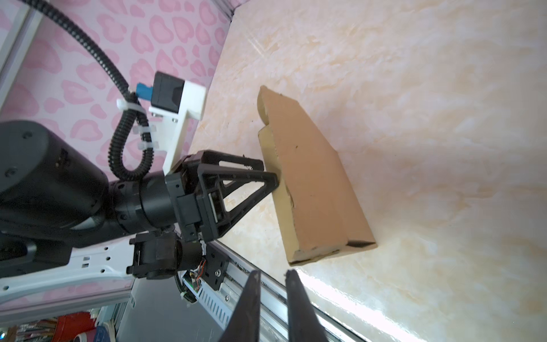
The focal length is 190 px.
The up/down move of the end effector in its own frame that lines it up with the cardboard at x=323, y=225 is 1 inch down.
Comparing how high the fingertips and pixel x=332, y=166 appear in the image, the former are lower.
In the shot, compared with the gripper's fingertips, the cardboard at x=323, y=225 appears higher.
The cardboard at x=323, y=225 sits 3 inches from the gripper's fingertips.
